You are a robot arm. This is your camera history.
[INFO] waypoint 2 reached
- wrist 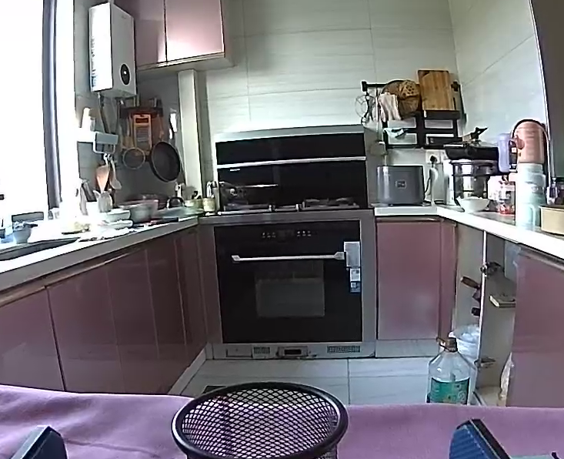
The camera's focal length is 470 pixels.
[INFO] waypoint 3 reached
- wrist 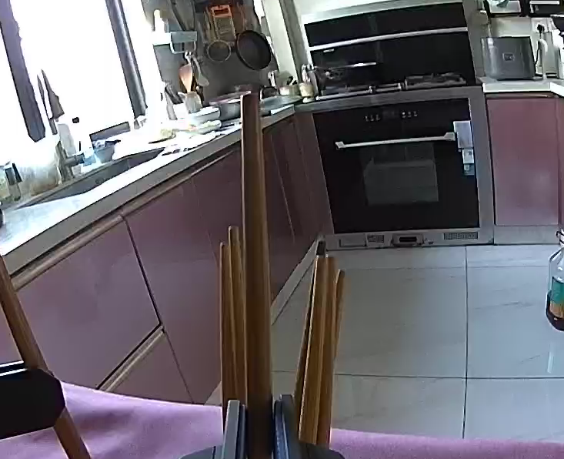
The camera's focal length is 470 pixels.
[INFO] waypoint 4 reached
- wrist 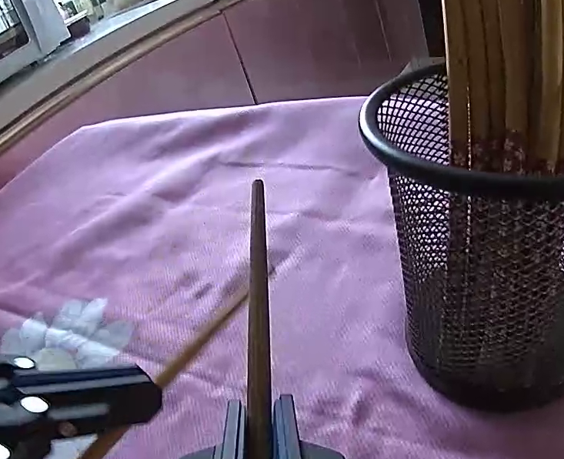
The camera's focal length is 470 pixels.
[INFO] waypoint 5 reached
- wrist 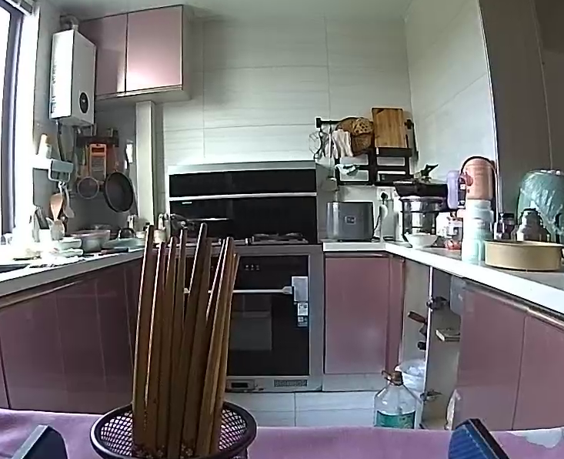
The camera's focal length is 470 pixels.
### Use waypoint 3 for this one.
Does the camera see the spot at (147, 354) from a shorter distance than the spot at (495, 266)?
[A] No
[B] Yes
[B]

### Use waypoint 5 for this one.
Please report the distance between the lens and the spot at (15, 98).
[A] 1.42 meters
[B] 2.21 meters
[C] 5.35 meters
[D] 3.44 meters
[B]

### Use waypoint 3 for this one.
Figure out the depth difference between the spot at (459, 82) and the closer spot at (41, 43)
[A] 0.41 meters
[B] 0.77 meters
[A]

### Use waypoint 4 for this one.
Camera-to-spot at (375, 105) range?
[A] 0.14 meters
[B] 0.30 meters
[A]

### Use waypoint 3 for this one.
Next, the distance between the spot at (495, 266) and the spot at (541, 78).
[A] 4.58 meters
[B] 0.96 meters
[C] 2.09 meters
[B]

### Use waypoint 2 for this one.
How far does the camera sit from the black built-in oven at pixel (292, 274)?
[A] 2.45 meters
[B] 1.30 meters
[A]

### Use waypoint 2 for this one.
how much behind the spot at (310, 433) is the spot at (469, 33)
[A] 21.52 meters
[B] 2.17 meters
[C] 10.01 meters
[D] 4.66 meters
[B]

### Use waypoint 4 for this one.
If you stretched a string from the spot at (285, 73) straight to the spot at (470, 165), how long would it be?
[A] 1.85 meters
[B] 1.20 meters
[B]

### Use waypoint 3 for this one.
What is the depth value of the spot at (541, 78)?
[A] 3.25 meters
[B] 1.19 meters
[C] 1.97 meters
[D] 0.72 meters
[C]

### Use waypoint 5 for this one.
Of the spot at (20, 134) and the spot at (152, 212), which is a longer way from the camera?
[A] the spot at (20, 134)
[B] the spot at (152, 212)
[B]

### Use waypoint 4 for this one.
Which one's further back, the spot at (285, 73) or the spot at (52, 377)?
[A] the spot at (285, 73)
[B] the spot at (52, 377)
[A]

